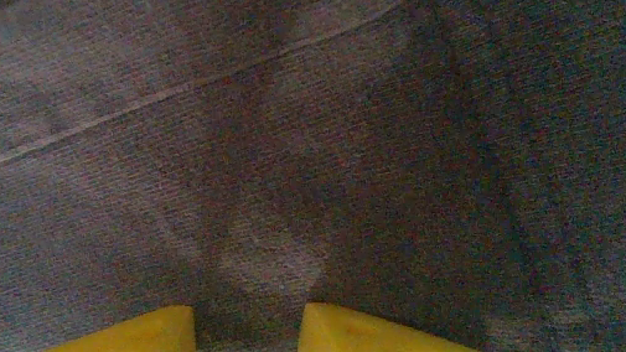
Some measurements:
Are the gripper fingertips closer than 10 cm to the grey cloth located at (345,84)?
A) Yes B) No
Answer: A)
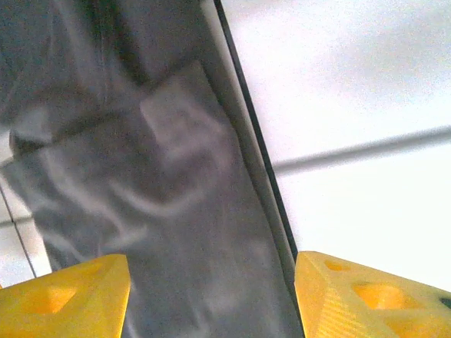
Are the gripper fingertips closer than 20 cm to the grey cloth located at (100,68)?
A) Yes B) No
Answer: A)
